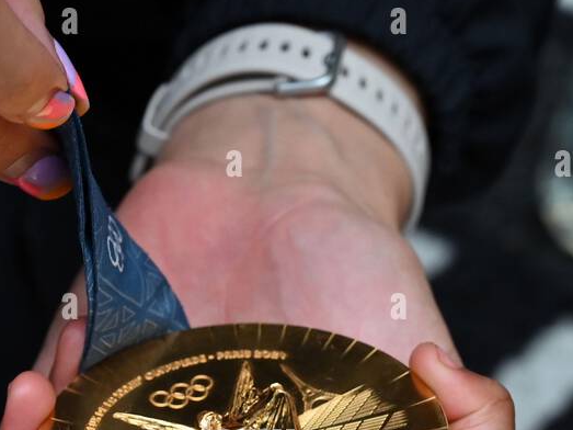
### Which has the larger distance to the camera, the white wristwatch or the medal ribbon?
white wristwatch

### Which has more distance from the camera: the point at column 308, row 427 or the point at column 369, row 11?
point at column 369, row 11

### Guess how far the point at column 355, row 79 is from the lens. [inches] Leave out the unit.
19.8

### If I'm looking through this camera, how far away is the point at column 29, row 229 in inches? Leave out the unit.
19.3

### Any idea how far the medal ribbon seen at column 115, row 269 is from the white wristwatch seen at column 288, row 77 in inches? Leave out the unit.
3.9

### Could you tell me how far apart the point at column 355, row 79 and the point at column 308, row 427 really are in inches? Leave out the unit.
4.6

